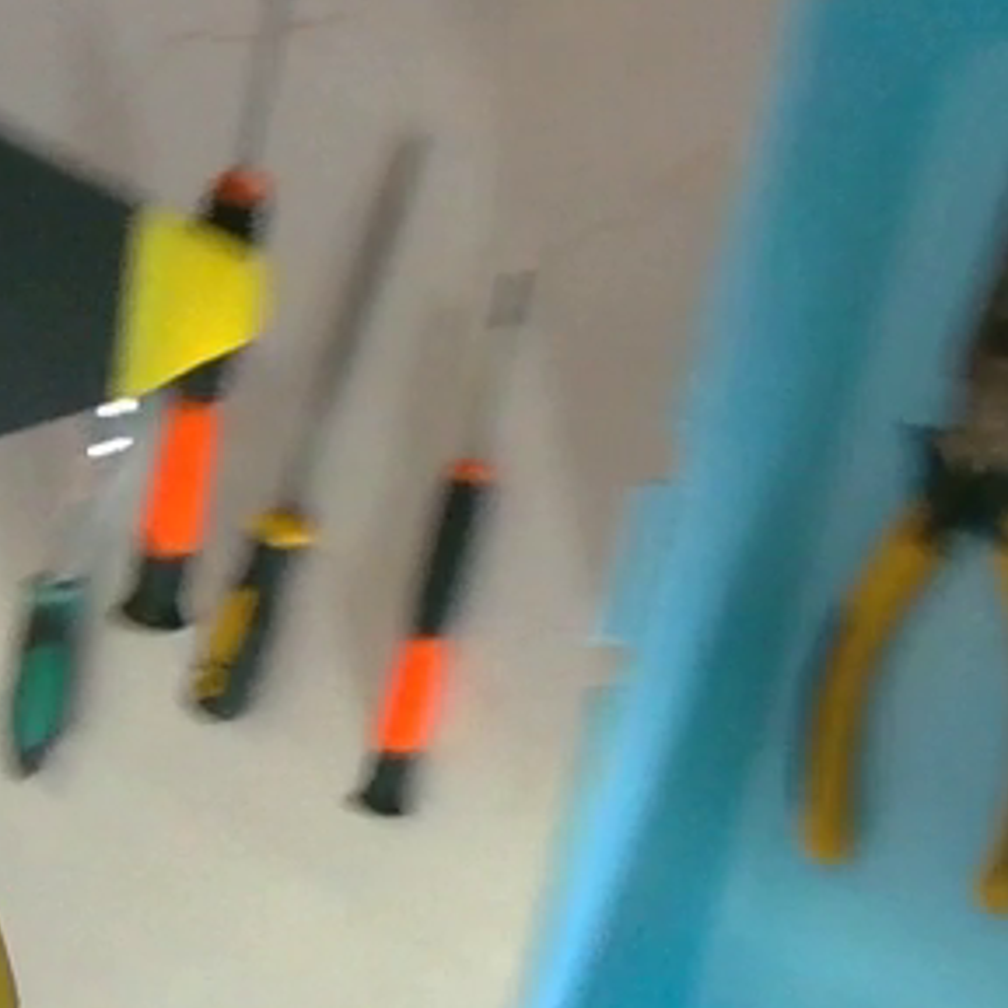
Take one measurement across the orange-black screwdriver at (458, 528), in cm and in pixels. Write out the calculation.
Actual span ≈ 14.6 cm
Edge pixels: (381, 815), (528, 274)
Span in the image = √((528 - 381)² + (815 - 274)²) = 561 px
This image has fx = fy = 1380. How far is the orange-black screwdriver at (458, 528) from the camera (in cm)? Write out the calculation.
Distance from the camera = focal length · actual span / span in the image = 1380 · 14.6 / 561 = 35.9 cm
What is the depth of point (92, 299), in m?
0.231
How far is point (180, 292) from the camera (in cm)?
24.5
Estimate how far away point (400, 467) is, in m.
0.373
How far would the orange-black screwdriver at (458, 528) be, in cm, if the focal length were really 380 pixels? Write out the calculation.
Distance from the camera = focal length · actual span / span in the image = 380 · 14.6 / 561 = 9.9 cm
